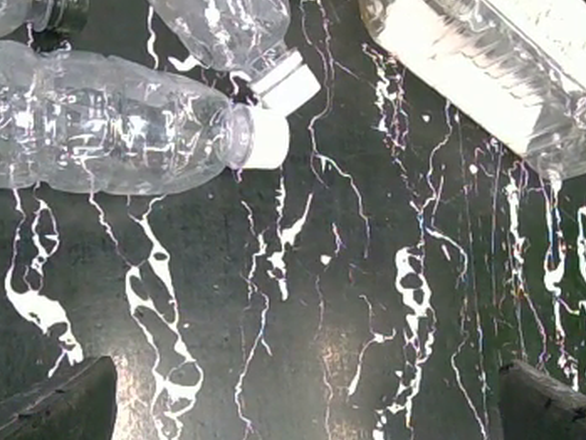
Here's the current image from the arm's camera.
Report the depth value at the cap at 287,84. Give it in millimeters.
~332 mm.
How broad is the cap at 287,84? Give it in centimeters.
~2.9 cm.
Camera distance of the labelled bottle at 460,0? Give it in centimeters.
~35.6 cm.
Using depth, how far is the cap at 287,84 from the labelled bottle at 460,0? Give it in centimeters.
~11.1 cm.
